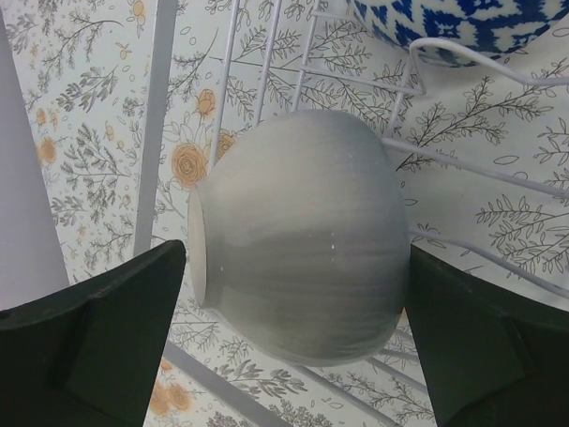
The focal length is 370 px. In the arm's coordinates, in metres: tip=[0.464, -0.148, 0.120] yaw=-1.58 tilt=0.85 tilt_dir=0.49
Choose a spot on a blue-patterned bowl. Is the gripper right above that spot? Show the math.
Blue-patterned bowl: at (492, 14)
Spot straight below the gripper: (289, 249)
Offset right in the image ~ 0.066 m
Offset up in the image ~ 0.083 m
Image right, in the arm's axes = (cos(yaw), sin(yaw)) = (cos(-1.58), sin(-1.58)) = (-0.009, -1.000)
Image up, in the arm's axes = (-sin(yaw), cos(yaw)) = (1.000, -0.009)
Move = offset right * image right + offset up * image up = 0.066 * (-0.009, -1.000) + 0.083 * (1.000, -0.009) = (0.082, -0.067) m
New position = tip + move = (0.464, -0.148) + (0.082, -0.067) = (0.546, -0.215) m
Distance to move = sqrt(0.082**2 + (-0.067)**2) = 0.106 m
Lined up (within 0.02 m)? 0.106 >= 0.02, so no
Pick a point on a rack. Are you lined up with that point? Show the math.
Rack: at (226, 391)
Spot straight below the gripper: (289, 249)
Offset right in the image ~ -0.129 m
Offset up in the image ~ -0.182 m
Image right, in the arm's axes = (cos(yaw), sin(yaw)) = (cos(-1.58), sin(-1.58)) = (-0.009, -1.000)
Image up, in the arm's axes = (-sin(yaw), cos(yaw)) = (1.000, -0.009)
Move = offset right * image right + offset up * image up = -0.129 * (-0.009, -1.000) + (-0.182) * (1.000, -0.009) = (-0.181, 0.131) m
New position = tip + move = (0.464, -0.148) + (-0.181, 0.131) = (0.283, -0.017) m
Distance to move = sqrt((-0.181)**2 + 0.131**2) = 0.223 m
Lined up (within 0.02 m)? 0.223 >= 0.02, so no
